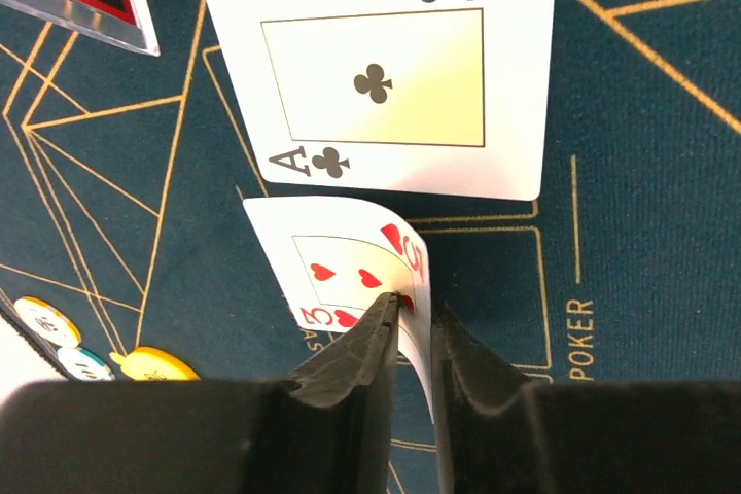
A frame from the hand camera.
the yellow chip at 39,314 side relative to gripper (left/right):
left
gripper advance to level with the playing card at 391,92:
0.9 inches
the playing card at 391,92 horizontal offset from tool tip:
0.2 inches to the left
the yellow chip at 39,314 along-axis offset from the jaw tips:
2.1 inches
